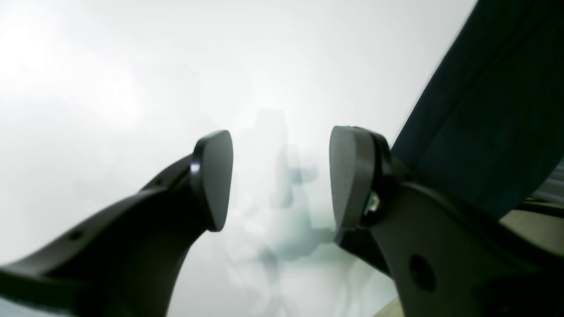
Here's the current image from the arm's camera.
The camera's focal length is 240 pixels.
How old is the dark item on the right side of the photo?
Can't tell from the photo
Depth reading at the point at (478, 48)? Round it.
0.22 metres
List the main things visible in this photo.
Two dark gripper fingers, a white surface, a dark item at right
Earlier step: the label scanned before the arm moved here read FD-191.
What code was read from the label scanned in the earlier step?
FD-191
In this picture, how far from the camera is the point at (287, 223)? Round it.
0.24 metres
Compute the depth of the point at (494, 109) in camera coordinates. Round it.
0.23 metres
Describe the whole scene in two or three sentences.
Two dark gripper fingers reach in from the bottom of the frame over a smooth, pale white surface with faint reflections. A dark, nearly black item extends from the upper right corner down behind the right finger. A small patch of a tan or beige surface shows at the lower right.
